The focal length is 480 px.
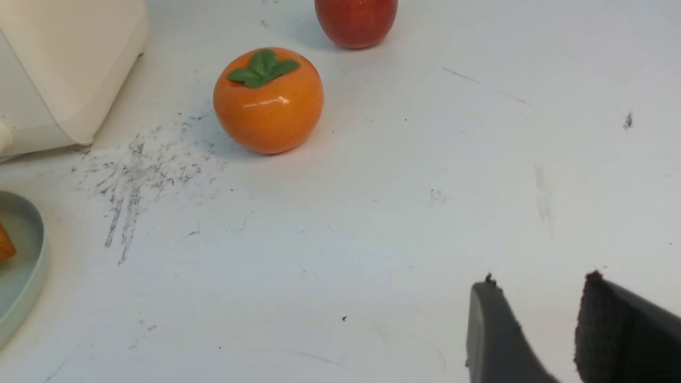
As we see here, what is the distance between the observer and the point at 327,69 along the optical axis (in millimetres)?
464

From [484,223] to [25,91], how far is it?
33.2 cm

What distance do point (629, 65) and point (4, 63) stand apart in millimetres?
469

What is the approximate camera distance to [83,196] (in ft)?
1.215

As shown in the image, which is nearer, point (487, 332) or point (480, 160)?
point (487, 332)

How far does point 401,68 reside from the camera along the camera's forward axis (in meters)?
0.445

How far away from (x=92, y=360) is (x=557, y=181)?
0.292 metres

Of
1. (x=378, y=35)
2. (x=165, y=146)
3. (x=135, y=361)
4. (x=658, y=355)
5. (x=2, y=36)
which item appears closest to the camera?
(x=658, y=355)

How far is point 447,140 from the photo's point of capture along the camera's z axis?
35.7 cm

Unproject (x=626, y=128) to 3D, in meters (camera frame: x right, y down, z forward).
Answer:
(0.192, -0.050, 0.337)

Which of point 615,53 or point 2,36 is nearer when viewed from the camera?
point 2,36

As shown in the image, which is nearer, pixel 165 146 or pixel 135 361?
pixel 135 361

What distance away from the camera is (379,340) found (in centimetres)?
24.4

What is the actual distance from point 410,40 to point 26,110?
1.109 feet

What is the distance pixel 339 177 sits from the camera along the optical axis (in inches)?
13.55

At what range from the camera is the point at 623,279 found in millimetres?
251

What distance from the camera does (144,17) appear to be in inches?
20.55

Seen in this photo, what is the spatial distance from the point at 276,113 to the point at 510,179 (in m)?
0.164

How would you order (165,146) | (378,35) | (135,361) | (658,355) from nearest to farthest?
(658,355), (135,361), (165,146), (378,35)

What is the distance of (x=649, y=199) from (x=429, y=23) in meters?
0.302

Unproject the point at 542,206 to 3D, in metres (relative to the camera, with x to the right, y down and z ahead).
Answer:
(0.118, 0.004, 0.296)

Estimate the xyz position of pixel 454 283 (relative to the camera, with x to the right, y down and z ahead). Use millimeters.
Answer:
(57, 46, 264)

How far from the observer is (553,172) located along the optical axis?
31.7 centimetres
